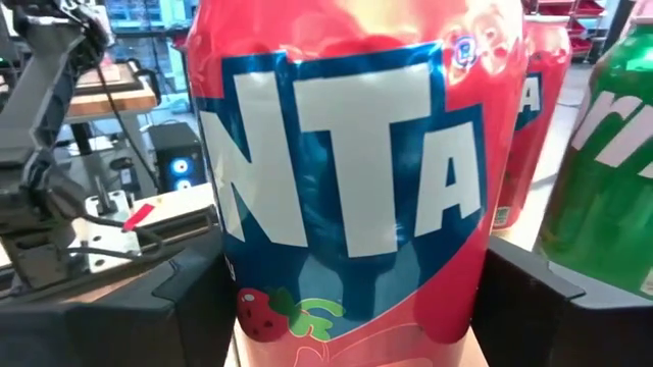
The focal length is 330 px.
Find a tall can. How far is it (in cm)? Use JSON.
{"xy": [357, 93], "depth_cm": 5.2}
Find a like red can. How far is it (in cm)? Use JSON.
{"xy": [547, 39], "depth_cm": 15.5}
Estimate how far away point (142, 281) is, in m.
0.066
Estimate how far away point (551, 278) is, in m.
0.067
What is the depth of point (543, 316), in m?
0.066
